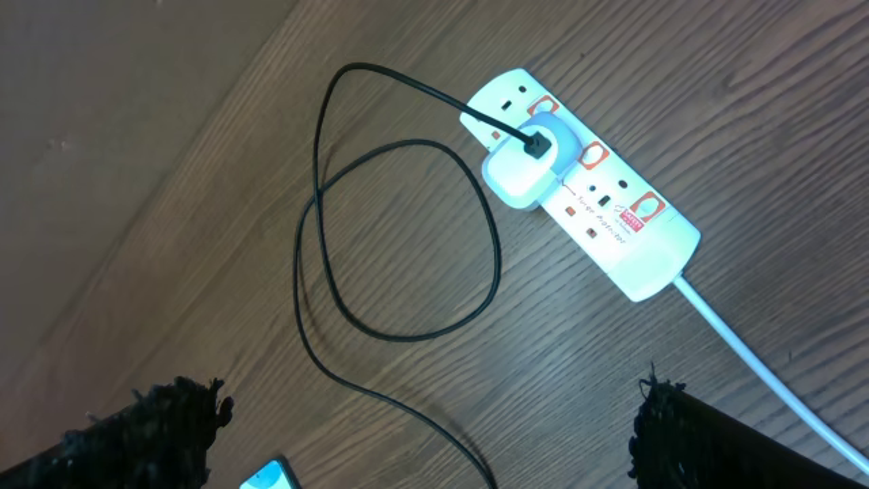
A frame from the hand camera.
> How much more forward travel do the fingers need to be level with the rounded white adapter block? Answer in a sentence.
Measured along the approach axis, the fingertips are short of the rounded white adapter block by 23.7 cm.
> L/R offset to the rounded white adapter block from the tips? Answer in a sentence.
With respect to the gripper tips, the lateral displacement of the rounded white adapter block is 6.3 cm to the right.
